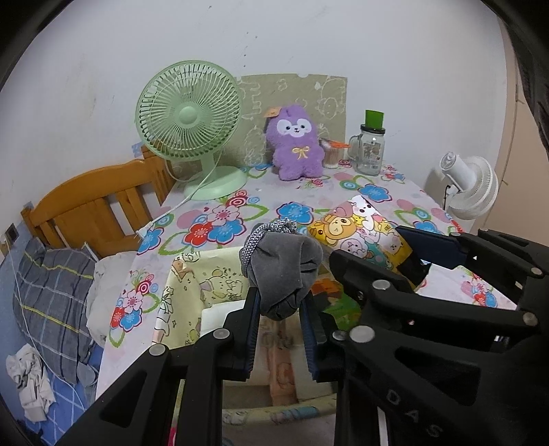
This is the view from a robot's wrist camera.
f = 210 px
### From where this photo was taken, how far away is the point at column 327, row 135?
60.6 centimeters

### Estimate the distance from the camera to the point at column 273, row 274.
10.9 centimeters

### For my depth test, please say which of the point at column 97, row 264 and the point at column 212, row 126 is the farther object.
the point at column 97, row 264

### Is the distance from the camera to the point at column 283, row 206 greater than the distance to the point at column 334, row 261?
yes

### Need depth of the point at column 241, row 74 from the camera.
45.2 centimeters

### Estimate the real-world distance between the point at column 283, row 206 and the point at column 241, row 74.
40.6 centimeters

